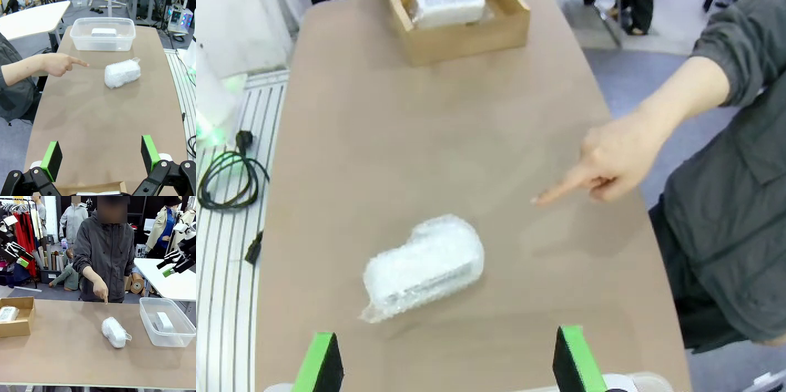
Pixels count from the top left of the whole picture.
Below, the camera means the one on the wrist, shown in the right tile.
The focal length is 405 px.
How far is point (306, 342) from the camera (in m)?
0.507
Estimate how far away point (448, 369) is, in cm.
49.0
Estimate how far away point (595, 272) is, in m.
0.540
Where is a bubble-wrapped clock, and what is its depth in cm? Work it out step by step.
Pixel: (424, 266)
Edges: (364, 285), (480, 242)
Size in the image = √((480 - 364)² + (285 - 242)²) = 124 px
Actual size ≈ 14.9 cm
Distance = focal length × actual size / size in the image = 405 × 14.9 / 124 = 48.7 cm
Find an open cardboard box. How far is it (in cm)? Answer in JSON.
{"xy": [496, 31], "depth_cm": 70.3}
